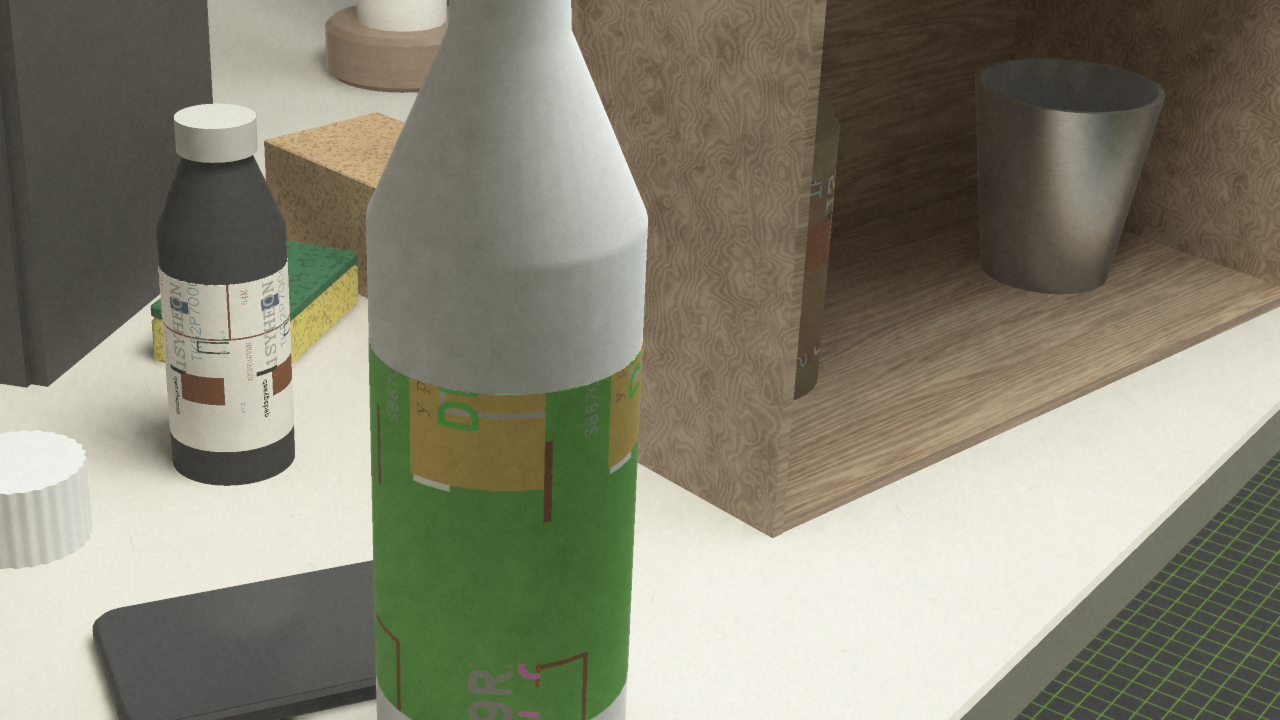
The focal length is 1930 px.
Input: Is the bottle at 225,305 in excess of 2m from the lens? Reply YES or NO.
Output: NO
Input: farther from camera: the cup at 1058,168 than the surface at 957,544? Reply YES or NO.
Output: YES
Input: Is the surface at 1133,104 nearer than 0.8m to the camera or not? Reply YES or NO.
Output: NO
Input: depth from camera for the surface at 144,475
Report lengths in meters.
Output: The depth is 0.762m.
